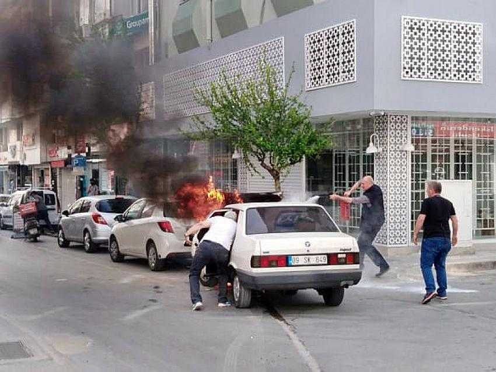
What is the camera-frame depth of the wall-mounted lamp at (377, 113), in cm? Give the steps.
Opposite edges: (368, 114), (385, 113)
Actual size across the view ≈ 39.2 cm
Size in pixels = sqrt((385 - 368)^2 + (114 - 113)^2) = 17 px
Focal length ≈ 640 px
Distance from the camera = focal length * actual size / size in pixels = 640 * 39.2 / 17 = 1475.8 cm
